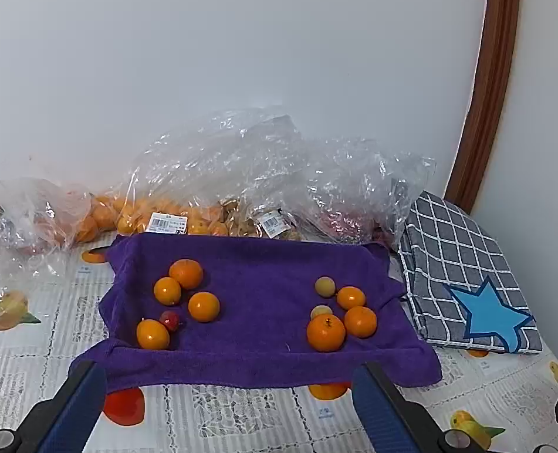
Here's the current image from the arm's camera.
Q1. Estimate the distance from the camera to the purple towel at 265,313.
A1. 41.7 cm

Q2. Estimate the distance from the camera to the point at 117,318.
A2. 32.2 cm

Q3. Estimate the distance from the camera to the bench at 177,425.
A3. 27.4 cm

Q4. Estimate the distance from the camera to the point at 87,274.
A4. 41.7 cm

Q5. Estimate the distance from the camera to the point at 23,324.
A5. 32.0 cm

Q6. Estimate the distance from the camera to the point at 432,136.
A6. 72.2 cm

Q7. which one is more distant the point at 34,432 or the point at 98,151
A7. the point at 98,151

